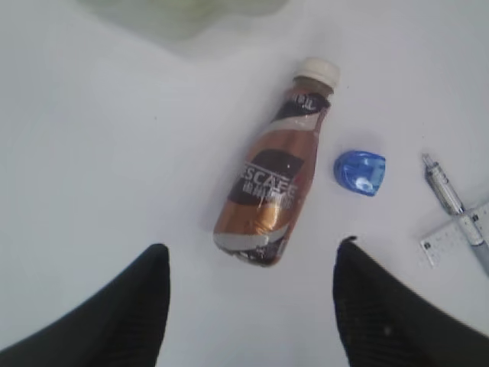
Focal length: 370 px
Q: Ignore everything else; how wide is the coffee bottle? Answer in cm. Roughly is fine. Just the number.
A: 5
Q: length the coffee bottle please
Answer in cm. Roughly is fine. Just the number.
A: 16
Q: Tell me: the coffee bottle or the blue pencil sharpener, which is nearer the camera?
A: coffee bottle
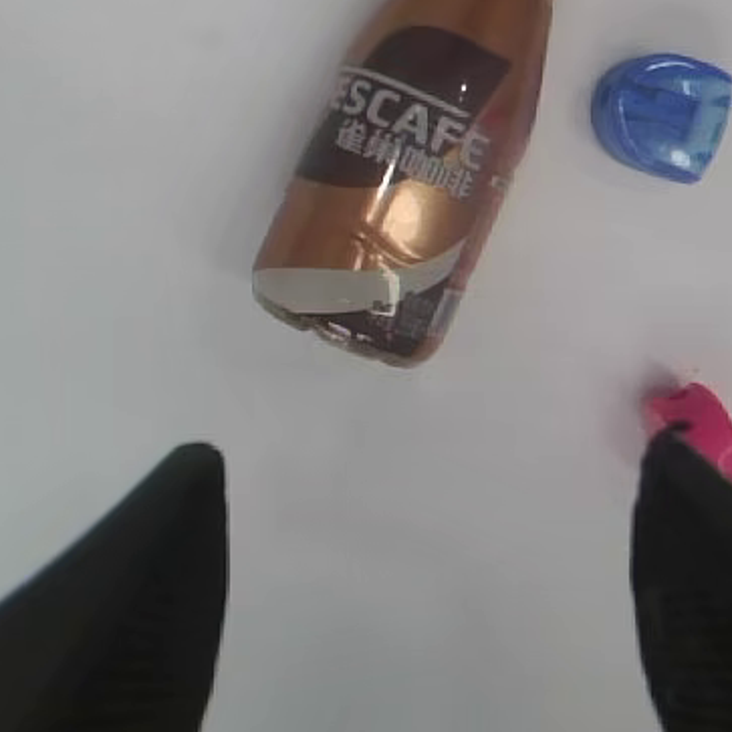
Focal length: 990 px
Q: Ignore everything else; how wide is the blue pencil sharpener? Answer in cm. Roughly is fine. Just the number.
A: 4
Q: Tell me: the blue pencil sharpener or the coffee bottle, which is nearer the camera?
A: coffee bottle
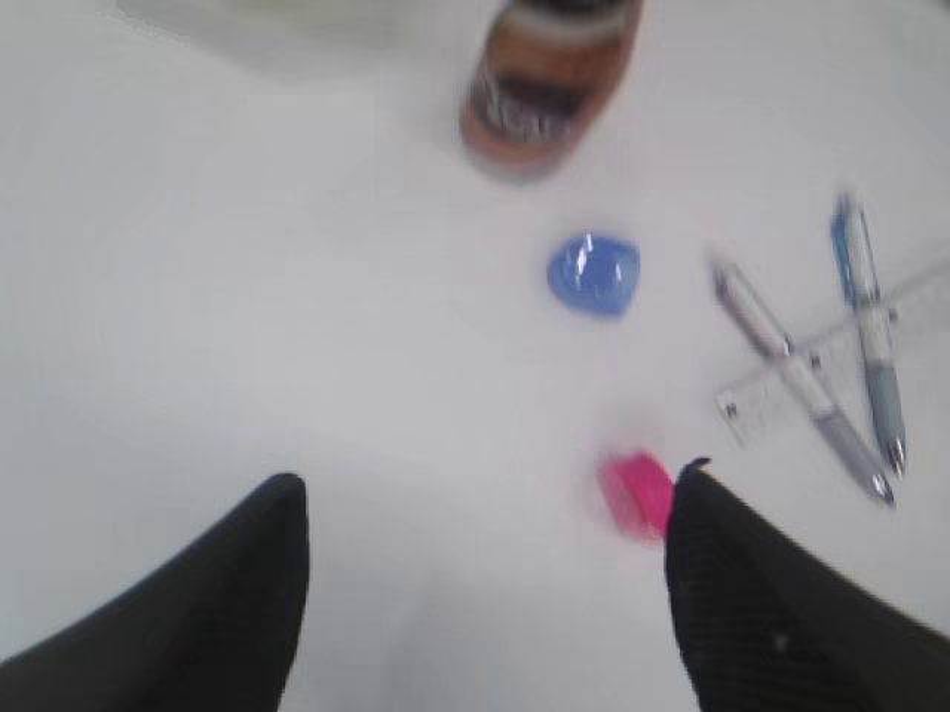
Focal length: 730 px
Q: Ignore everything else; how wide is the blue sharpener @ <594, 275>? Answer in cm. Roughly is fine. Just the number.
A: 4
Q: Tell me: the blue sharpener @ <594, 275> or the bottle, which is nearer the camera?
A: bottle
